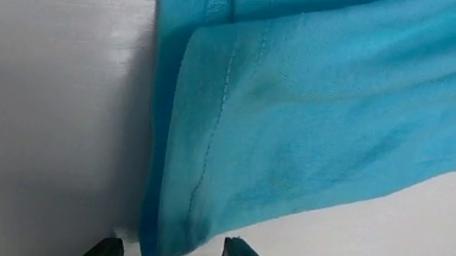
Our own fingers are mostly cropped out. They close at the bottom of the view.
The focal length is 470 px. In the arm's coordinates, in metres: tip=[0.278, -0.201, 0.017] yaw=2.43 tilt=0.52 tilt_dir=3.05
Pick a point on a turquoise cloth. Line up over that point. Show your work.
Turquoise cloth: pixel (357, 50)
Where the gripper would land: (171, 244)
Error right in the picture ≈ 0.062 m
Error up in the picture ≈ 0.055 m
Picture right, in the arm's axes = (cos(yaw), sin(yaw)) = (cos(2.43), sin(2.43)) = (-0.757, 0.653)
Picture up, in the arm's axes = (-sin(yaw), cos(yaw)) = (-0.653, -0.757)
Move = error right · picture right + error up · picture up = 0.062 · (-0.757, 0.653) + 0.055 · (-0.653, -0.757) = (-0.083, -0.001) m
New position = tip + move = (0.278, -0.201) + (-0.083, -0.001) = (0.195, -0.202) m
Length of the move = √((-0.083)² + (-0.001)²) = 0.083 m
Lined up before the move (within 0.02 m)? 0.083 ≥ 0.02, so no
